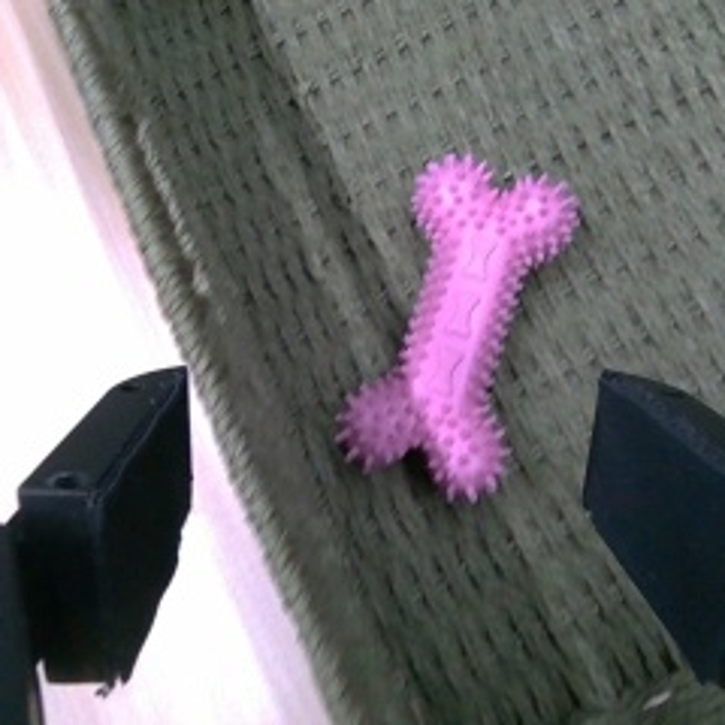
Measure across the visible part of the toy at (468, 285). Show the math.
Actual size ≈ 9.7 cm
Endpoints: (420, 452), (498, 185)
Size in the image = √((498 - 420)² + (452 - 185)²) = 278 px
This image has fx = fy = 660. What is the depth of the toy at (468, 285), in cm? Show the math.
Distance = focal length · actual size / size in the image = 660 · 9.7 / 278 = 23.0 cm
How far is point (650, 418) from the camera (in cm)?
8.6
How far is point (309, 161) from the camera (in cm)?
27.1
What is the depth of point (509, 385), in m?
0.24
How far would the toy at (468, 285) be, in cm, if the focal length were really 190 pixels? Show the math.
Distance = focal length · actual size / size in the image = 190 · 9.7 / 278 = 6.6 cm
